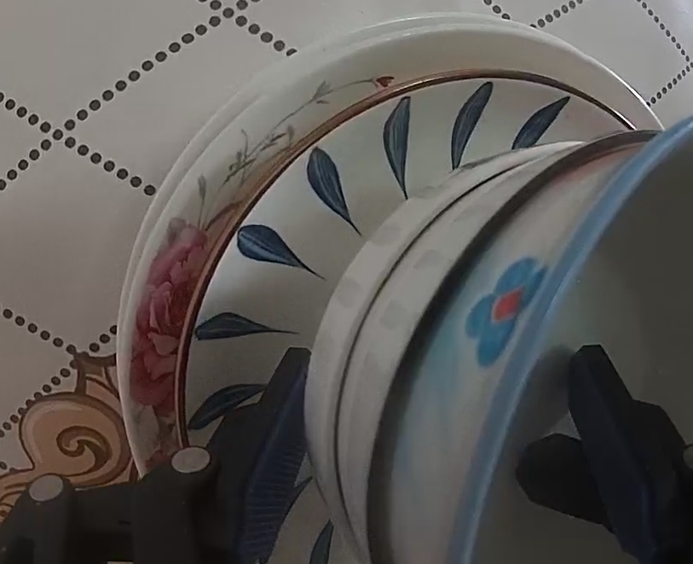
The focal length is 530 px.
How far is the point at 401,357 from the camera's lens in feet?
0.286

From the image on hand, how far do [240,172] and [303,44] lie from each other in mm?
62

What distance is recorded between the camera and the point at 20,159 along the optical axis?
0.133 meters

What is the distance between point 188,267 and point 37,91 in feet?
0.258

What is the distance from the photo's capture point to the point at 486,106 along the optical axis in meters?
0.131

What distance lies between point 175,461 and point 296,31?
0.407ft

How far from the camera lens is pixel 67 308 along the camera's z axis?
0.148m

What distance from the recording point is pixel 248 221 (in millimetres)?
115

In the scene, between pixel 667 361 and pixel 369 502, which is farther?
pixel 667 361

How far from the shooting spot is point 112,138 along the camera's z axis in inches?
5.51

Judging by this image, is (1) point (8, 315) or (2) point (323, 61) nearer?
(2) point (323, 61)

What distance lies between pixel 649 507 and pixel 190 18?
163mm

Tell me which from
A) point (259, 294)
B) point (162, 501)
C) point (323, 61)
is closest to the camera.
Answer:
point (162, 501)

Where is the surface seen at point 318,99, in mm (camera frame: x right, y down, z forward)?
(-7, -40, 112)

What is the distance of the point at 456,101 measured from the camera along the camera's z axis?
12.6 centimetres

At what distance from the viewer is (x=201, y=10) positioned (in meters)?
0.137

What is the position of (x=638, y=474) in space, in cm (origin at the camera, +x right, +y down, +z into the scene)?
(4.7, 3.4, 7.4)

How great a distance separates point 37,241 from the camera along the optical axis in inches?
5.52

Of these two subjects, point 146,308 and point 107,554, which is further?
point 146,308

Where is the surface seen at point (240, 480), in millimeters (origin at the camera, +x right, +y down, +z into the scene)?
(-19, 34, 84)

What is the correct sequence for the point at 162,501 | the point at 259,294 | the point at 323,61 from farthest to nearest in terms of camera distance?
the point at 259,294
the point at 323,61
the point at 162,501

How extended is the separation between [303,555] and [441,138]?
0.133 meters

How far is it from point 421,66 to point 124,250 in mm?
101
